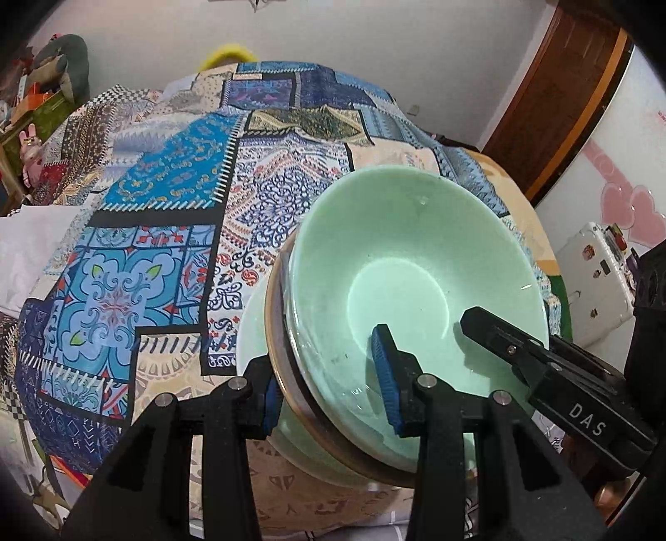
<question>what is distance of point (421, 126) to the camera
Reply in plain English.</question>
<answer>Relative to the camera, point (421, 126) sits at a depth of 1.654 meters.</answer>
<question>camera-to-point (536, 147) minus camera-to-brown-rimmed plate at (287, 375)? Reply in plain English.</question>
<answer>Point (536, 147) is farther from the camera than the brown-rimmed plate at (287, 375) by 1.202 meters.</answer>
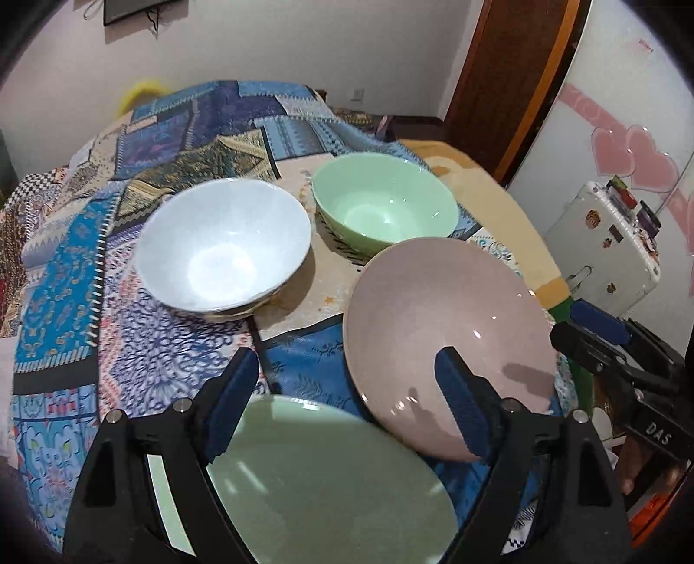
<question>what is distance of point (432, 67) to the camera
Reply in plain English.</question>
<answer>Relative to the camera, point (432, 67) sits at a depth of 1.405 meters.</answer>
<question>camera-to-point (191, 152) minus camera-to-green plate at (321, 477)? Reply in plain English.</question>
<answer>Point (191, 152) is farther from the camera than the green plate at (321, 477) by 0.232 meters.</answer>
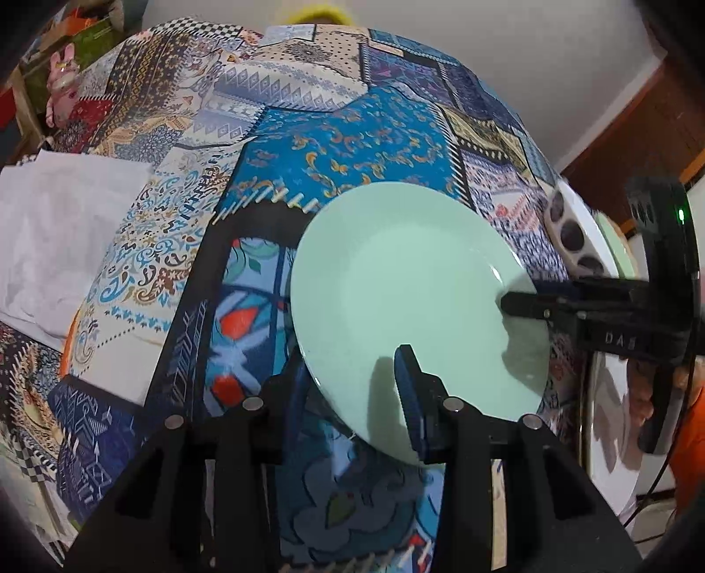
<question>what is distance of the patchwork cloth at (344, 128) to the camera
Reply in plain English.</question>
<answer>Relative to the camera, the patchwork cloth at (344, 128) sits at a depth of 0.198 meters.</answer>
<question>camera-to-point (427, 150) minus camera-to-point (424, 246)? Reply in plain English.</question>
<answer>Point (427, 150) is farther from the camera than point (424, 246) by 0.073 meters.</answer>
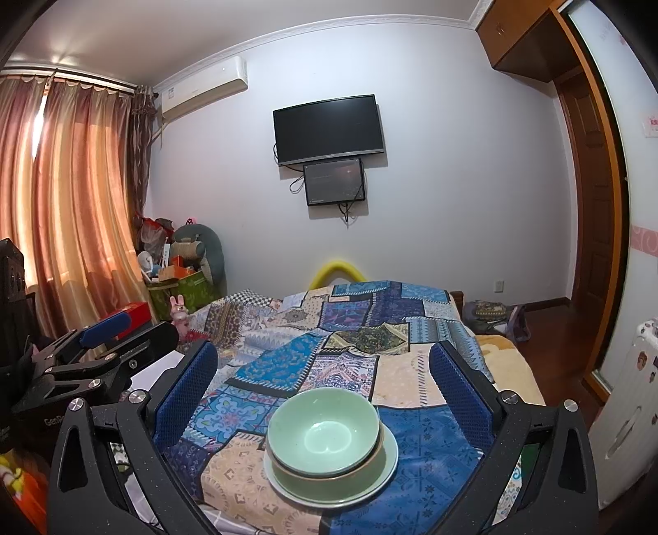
<question>what is distance of point (210, 112) to the camera
Reply in plain English.</question>
<answer>Relative to the camera, point (210, 112) sits at a depth of 1.629 meters.</answer>
<question>camera-to-point (454, 148) minus camera-to-point (486, 373)? Reply in plain English.</question>
<answer>Point (454, 148) is farther from the camera than point (486, 373) by 1.015 meters.</answer>
